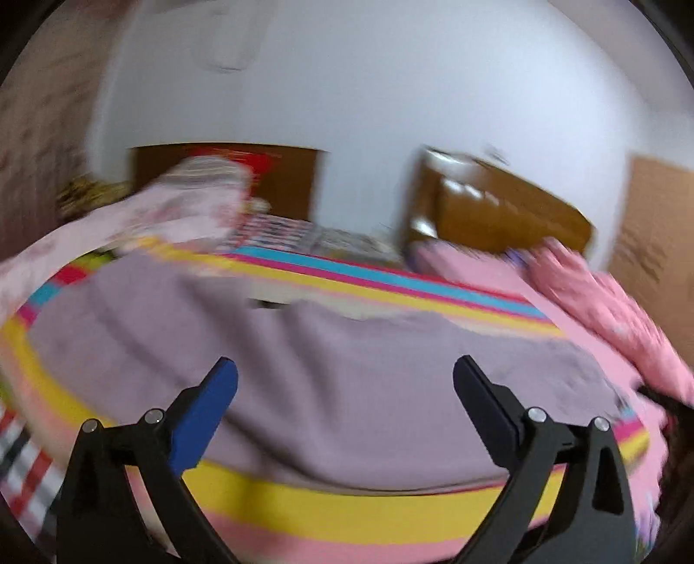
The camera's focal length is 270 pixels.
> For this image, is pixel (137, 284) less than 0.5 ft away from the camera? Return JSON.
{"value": false}
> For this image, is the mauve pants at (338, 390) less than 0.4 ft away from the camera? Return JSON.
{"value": false}
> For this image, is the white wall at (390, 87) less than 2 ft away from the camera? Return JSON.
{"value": false}
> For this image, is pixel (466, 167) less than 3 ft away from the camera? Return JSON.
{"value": false}
